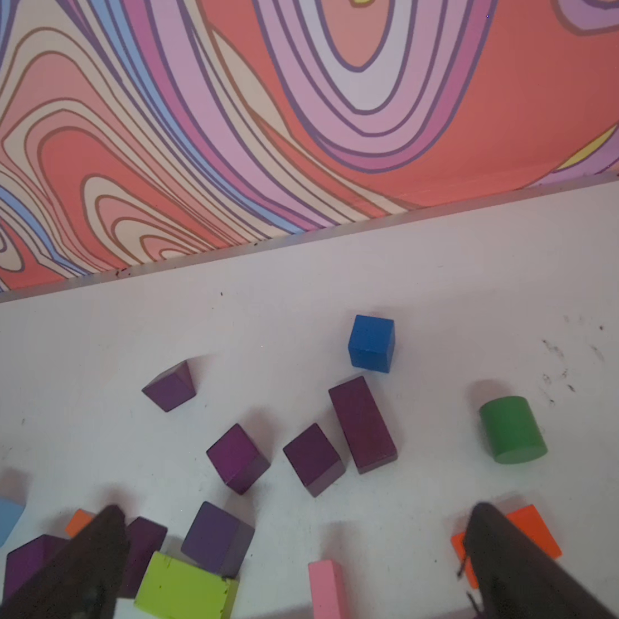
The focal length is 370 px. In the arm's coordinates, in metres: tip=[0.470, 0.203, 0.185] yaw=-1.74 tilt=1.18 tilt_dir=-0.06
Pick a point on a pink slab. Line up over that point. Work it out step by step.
Pink slab: pixel (326, 598)
Where the gripper would land: (368, 599)
Error right in the image ≈ -0.020 m
Error up in the image ≈ -0.001 m
Image right, in the arm's axes = (cos(yaw), sin(yaw)) = (cos(-1.74), sin(-1.74)) = (-0.168, -0.986)
Image up, in the arm's axes = (-sin(yaw), cos(yaw)) = (0.986, -0.168)
Move = error right * image right + error up * image up = -0.020 * (-0.168, -0.986) + (-0.001) * (0.986, -0.168) = (0.002, 0.020) m
New position = tip + move = (0.470, 0.203) + (0.002, 0.020) = (0.472, 0.223) m
Length of the move = sqrt(0.002^2 + 0.020^2) = 0.02010 m
Lined up already (within 0.02 m)? 0.02010 >= 0.02, so no
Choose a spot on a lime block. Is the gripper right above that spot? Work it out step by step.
Lime block: pixel (184, 593)
Where the gripper would land: (368, 599)
Error right in the image ≈ -0.114 m
Error up in the image ≈ 0.003 m
Image right, in the arm's axes = (cos(yaw), sin(yaw)) = (cos(-1.74), sin(-1.74)) = (-0.168, -0.986)
Image up, in the arm's axes = (-sin(yaw), cos(yaw)) = (0.986, -0.168)
Move = error right * image right + error up * image up = -0.114 * (-0.168, -0.986) + 0.003 * (0.986, -0.168) = (0.022, 0.112) m
New position = tip + move = (0.470, 0.203) + (0.022, 0.112) = (0.492, 0.315) m
Length of the move = sqrt(0.022^2 + 0.112^2) = 0.114 m
Lined up (within 0.02 m)? 0.114 >= 0.02, so no
